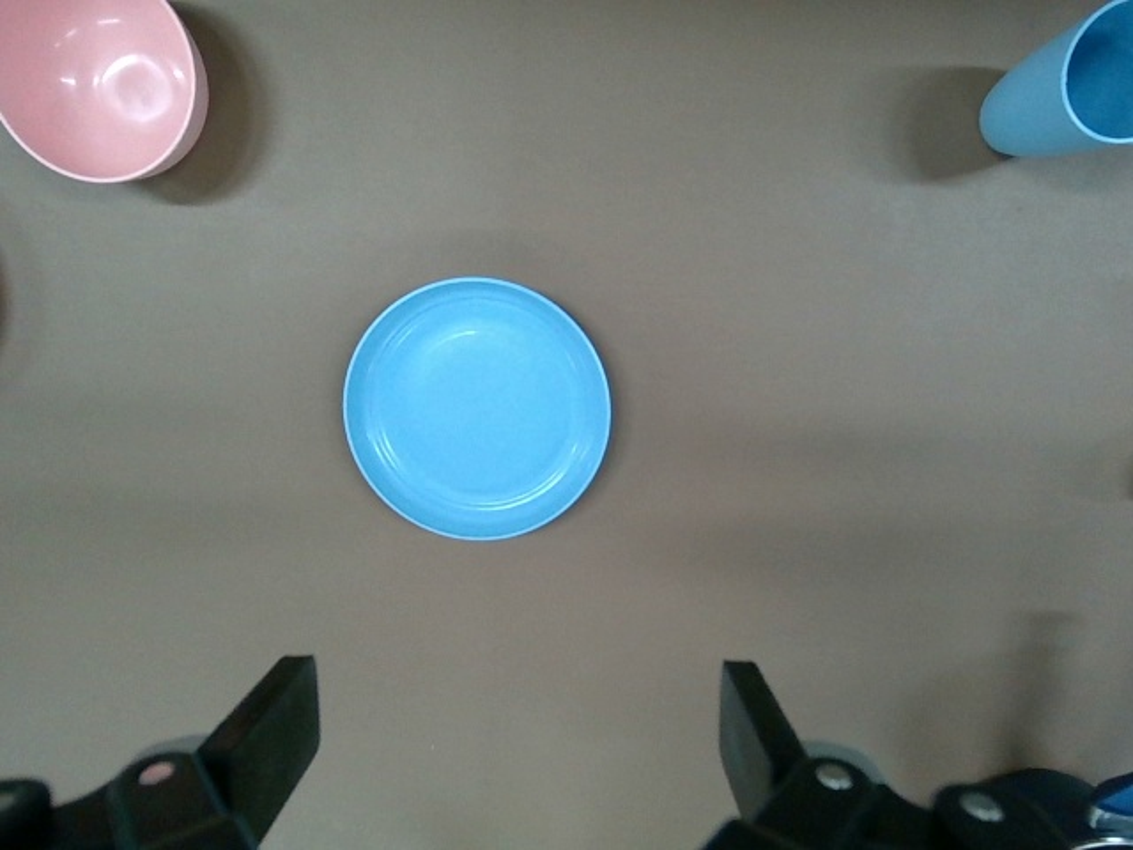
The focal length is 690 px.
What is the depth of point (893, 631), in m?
0.565
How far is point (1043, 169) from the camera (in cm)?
49.1
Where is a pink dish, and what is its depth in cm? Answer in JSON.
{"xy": [103, 89], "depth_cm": 47.8}
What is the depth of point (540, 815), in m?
0.606
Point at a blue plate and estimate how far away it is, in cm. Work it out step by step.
Pixel: (478, 390)
Edges: (344, 409), (609, 409)
Size in pixels = 609 - 344 = 265 px
Physical size: about 19.9 cm
Distance = focal length * physical size / size in pixels = 690 * 19.9 / 265 = 51.8 cm
